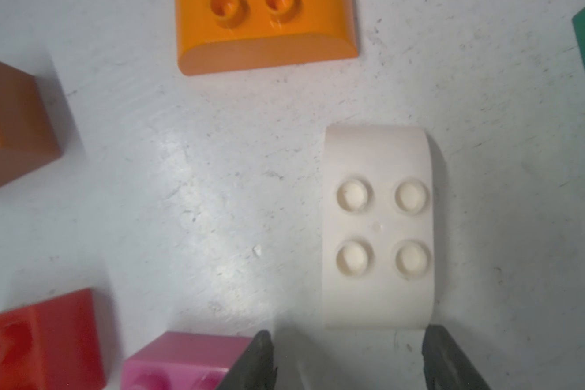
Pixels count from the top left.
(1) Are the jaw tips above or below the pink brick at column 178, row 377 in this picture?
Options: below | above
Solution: above
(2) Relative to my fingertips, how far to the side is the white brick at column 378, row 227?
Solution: 1.1 cm to the right
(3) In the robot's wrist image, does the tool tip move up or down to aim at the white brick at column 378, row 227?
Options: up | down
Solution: up
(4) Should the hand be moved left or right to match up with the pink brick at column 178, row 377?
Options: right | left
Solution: left
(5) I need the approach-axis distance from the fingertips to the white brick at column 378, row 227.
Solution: 0.8 cm
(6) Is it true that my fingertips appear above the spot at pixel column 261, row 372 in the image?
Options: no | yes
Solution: yes
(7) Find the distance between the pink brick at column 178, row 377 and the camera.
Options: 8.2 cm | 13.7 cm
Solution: 8.2 cm
